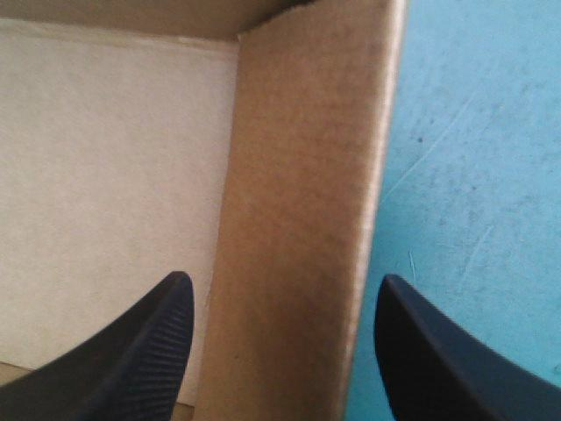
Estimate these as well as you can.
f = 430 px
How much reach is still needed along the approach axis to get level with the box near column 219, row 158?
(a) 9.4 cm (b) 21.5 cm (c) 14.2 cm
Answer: (a)
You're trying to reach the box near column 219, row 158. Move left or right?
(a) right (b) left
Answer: (b)
